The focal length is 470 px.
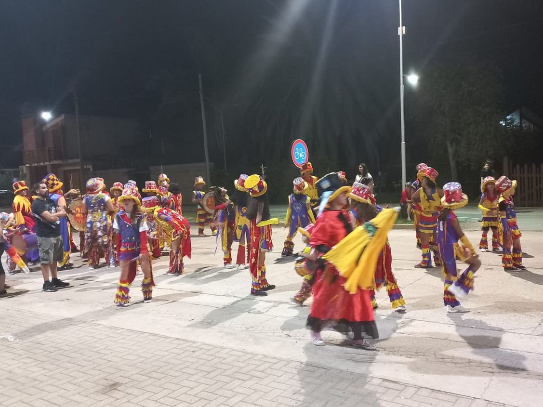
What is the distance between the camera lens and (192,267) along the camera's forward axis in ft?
35.0

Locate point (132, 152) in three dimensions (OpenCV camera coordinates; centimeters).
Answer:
(-1318, -488, 4560)

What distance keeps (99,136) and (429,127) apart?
29.9 metres

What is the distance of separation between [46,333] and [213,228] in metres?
6.26

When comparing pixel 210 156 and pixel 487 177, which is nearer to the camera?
pixel 487 177

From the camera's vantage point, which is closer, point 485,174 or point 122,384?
point 122,384

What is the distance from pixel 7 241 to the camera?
8.86m

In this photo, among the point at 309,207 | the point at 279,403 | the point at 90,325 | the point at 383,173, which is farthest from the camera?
the point at 383,173

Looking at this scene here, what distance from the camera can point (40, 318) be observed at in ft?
23.8

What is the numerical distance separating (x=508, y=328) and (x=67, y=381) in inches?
191

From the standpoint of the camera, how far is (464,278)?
540 cm

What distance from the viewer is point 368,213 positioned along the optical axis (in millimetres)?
5319

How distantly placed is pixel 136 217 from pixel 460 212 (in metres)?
16.6

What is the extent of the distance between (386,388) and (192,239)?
1182cm

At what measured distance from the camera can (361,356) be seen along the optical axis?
16.0 feet

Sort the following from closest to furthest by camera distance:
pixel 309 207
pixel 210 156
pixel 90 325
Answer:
1. pixel 90 325
2. pixel 309 207
3. pixel 210 156

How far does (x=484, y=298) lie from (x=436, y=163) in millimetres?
24383

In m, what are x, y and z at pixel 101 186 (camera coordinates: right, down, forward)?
(-3.83, -0.39, 10.85)

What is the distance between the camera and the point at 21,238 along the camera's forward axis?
31.5 ft

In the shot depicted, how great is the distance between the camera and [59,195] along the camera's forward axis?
10542 millimetres

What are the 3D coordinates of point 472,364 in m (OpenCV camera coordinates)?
(1.95, 1.57, 4.41)

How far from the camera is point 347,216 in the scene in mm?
4960
